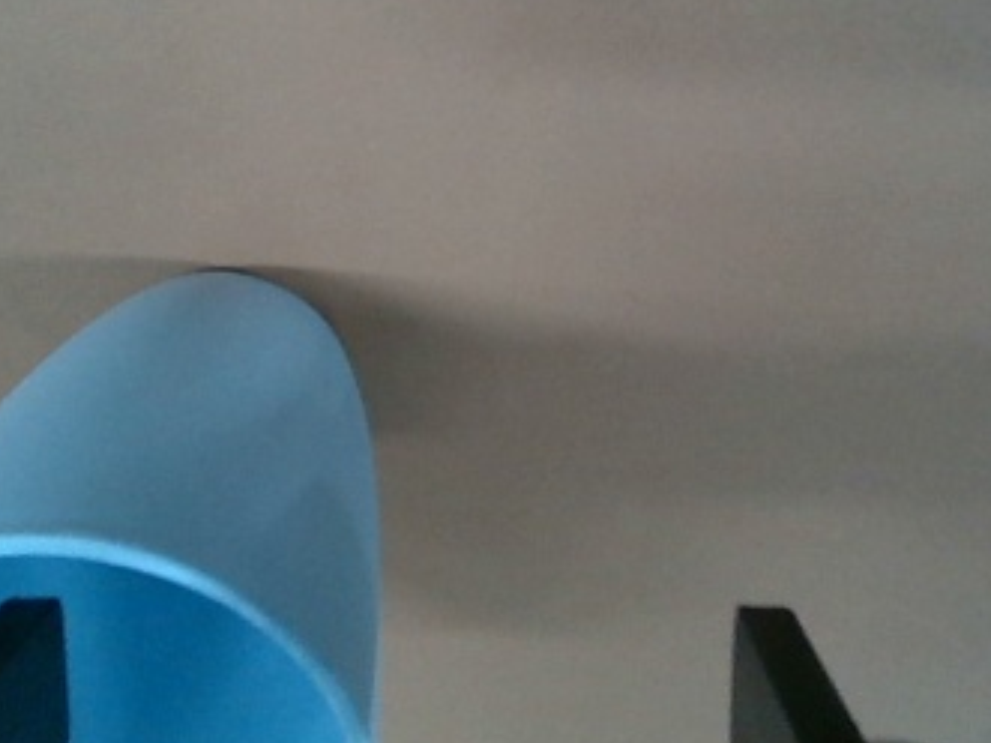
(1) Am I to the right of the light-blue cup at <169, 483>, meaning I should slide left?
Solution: yes
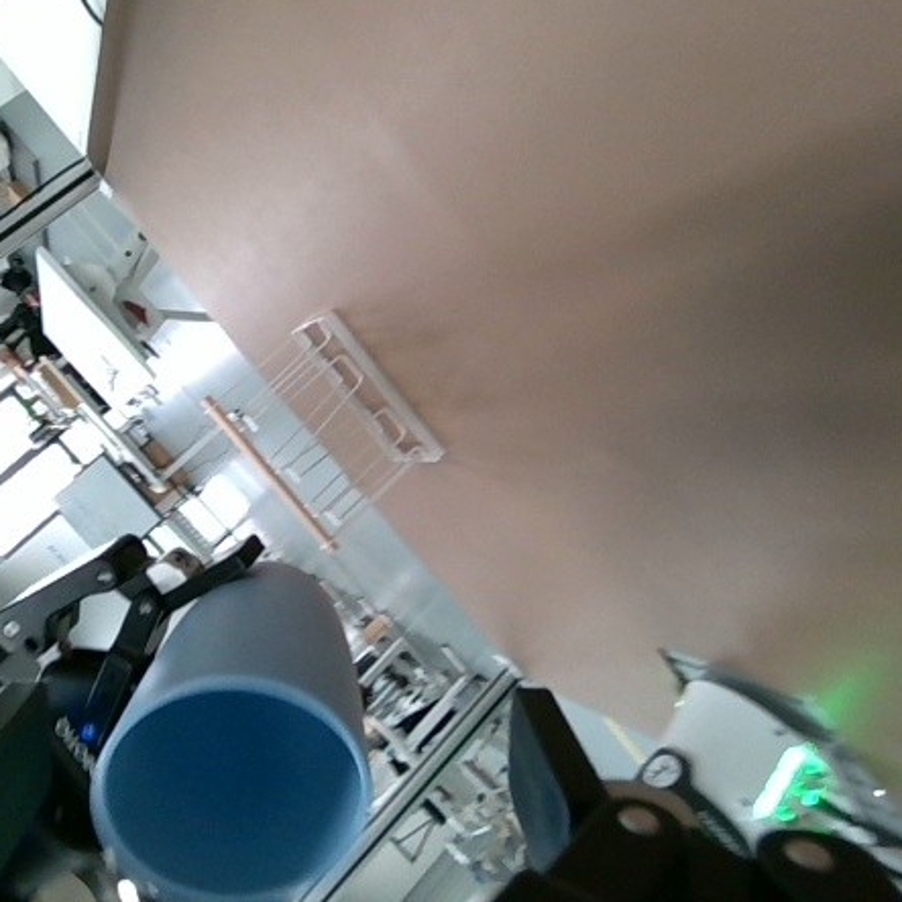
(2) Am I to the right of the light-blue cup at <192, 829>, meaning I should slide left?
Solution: yes
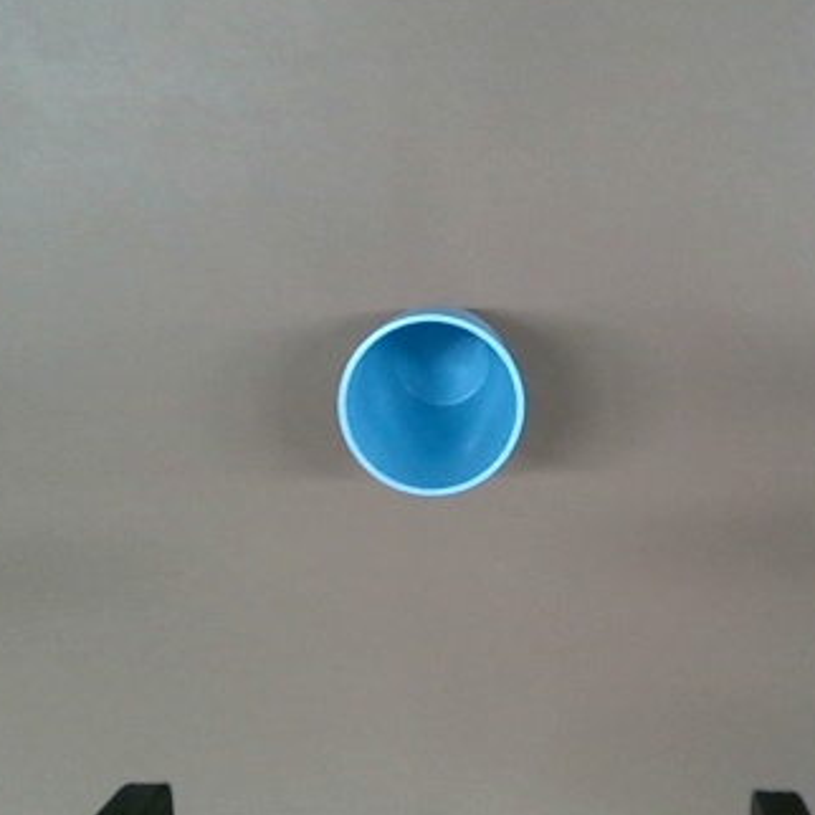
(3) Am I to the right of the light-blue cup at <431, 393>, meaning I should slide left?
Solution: yes
